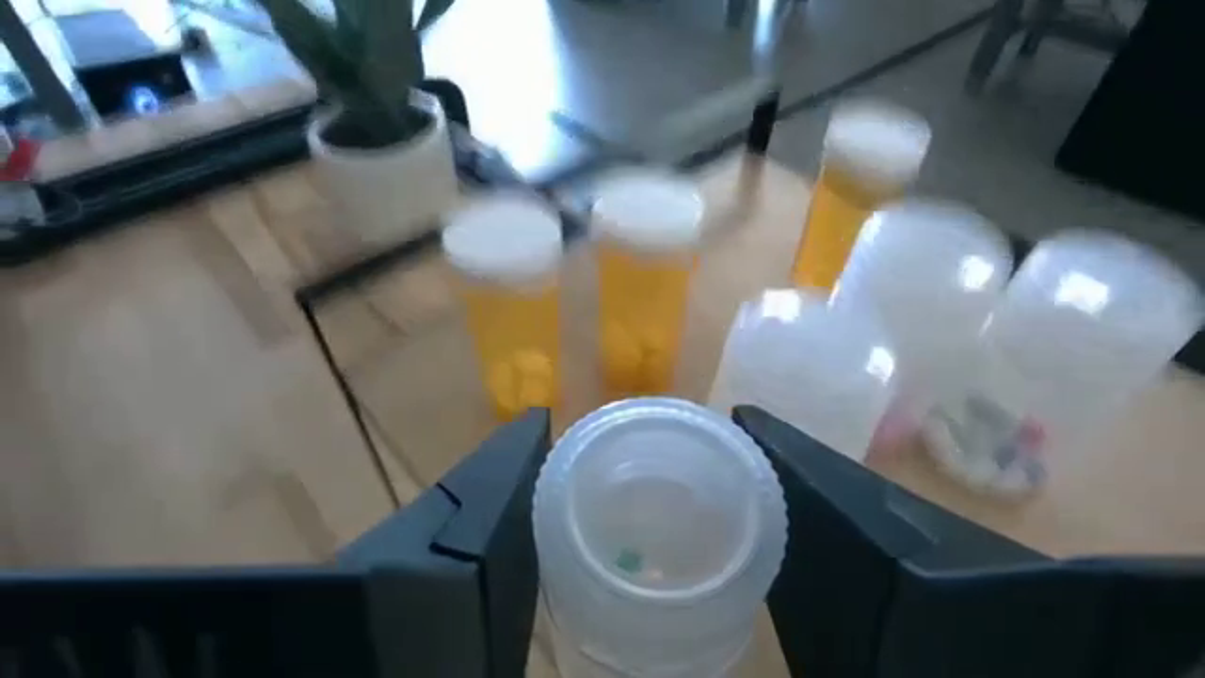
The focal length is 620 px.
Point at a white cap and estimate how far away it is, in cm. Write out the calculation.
Location: (503, 247)
Edges: (443, 238), (560, 238)
Size in pixels = 560 - 443 = 117 px
Physical size: about 2.5 cm
Depth = focal length * physical size / size in pixels = 620 * 2.5 / 117 = 13.2 cm
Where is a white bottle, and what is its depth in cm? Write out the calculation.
Location: (1094, 319)
Edges: (995, 311), (1110, 411)
Size in pixels = sqrt((1110 - 995)^2 + (411 - 311)^2) = 152 px
Physical size: about 3.2 cm
Depth = focal length * physical size / size in pixels = 620 * 3.2 / 152 = 13.1 cm
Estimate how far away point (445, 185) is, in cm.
47.3
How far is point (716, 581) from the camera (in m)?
0.081
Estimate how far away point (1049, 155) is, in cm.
219.8
